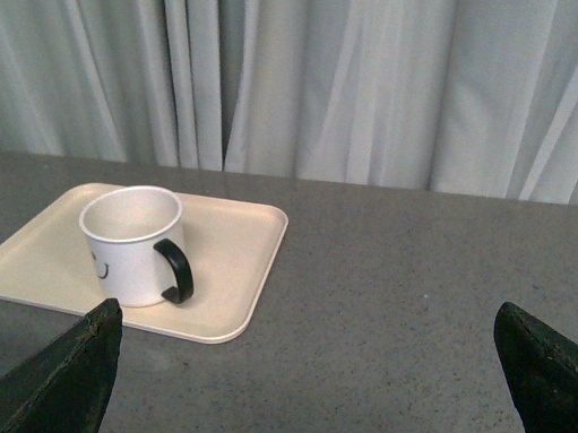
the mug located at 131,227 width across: 86 mm
